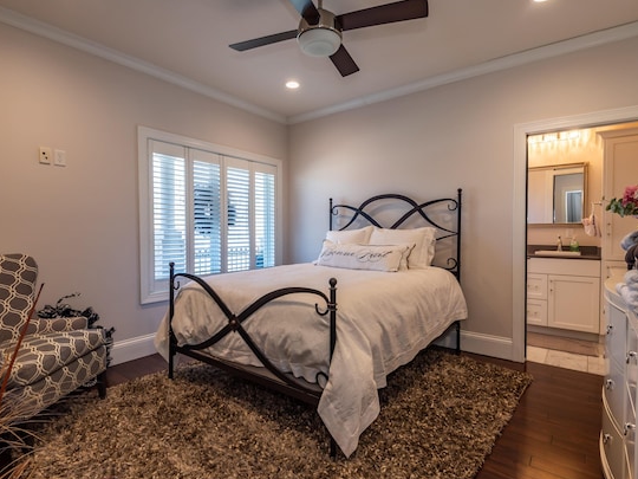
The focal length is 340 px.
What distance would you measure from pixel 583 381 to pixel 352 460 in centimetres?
220

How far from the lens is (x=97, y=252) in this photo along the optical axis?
115 inches

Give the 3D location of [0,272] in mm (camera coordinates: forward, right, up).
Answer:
(2290, -2165, -225)

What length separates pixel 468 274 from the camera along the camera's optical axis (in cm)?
339

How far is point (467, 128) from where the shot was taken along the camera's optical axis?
11.1 feet

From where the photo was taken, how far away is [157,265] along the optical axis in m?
3.35

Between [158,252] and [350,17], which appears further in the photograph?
[158,252]

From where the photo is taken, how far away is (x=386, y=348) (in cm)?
204

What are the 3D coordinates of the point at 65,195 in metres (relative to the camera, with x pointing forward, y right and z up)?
(2.75, -2.06, 0.35)

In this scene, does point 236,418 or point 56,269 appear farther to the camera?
point 56,269

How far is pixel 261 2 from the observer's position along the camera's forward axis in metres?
2.36

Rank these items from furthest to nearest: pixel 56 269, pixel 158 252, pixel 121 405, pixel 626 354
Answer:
pixel 158 252
pixel 56 269
pixel 121 405
pixel 626 354

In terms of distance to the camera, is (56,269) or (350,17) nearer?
(350,17)

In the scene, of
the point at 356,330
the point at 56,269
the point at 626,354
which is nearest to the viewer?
the point at 626,354

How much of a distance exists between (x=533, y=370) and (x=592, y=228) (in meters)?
2.17

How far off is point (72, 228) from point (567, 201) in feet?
18.0

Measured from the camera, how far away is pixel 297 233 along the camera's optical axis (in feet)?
15.6

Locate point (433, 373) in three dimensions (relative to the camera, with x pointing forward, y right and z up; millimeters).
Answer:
(2833, 940, -1105)

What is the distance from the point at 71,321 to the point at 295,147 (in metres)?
3.33

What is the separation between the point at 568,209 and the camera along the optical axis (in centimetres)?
442

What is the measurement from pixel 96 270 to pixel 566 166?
5.42 m

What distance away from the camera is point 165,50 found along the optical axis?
297cm

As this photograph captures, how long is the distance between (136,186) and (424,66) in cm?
295
